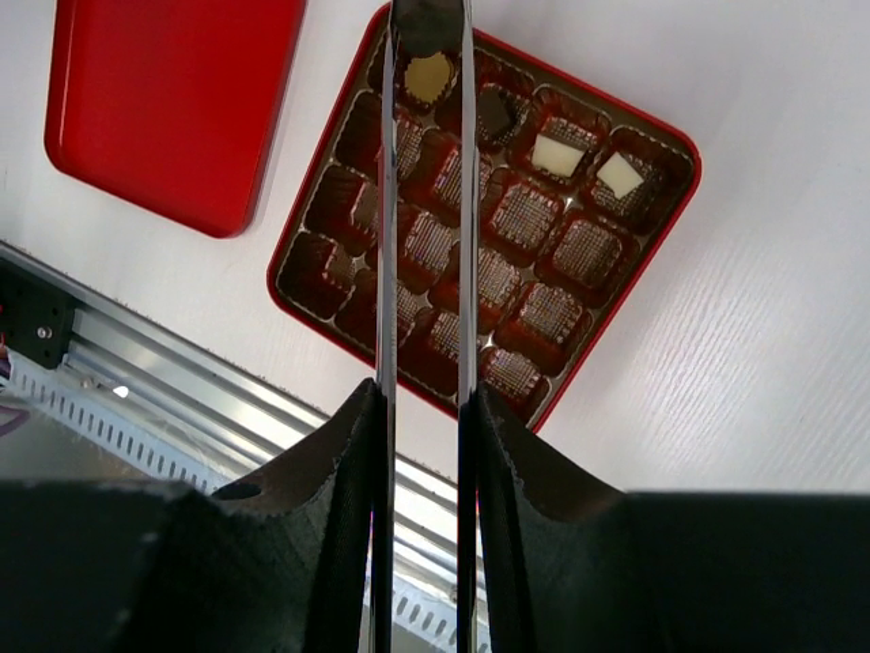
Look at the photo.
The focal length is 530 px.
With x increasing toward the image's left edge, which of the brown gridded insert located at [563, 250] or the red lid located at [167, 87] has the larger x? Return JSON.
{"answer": "the red lid"}
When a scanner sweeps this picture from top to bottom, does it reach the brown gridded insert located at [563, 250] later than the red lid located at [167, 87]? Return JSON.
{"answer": "yes"}
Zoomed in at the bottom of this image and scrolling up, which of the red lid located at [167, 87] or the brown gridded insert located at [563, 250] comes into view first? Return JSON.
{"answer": "the brown gridded insert"}
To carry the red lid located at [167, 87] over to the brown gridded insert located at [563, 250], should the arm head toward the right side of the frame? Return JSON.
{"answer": "yes"}
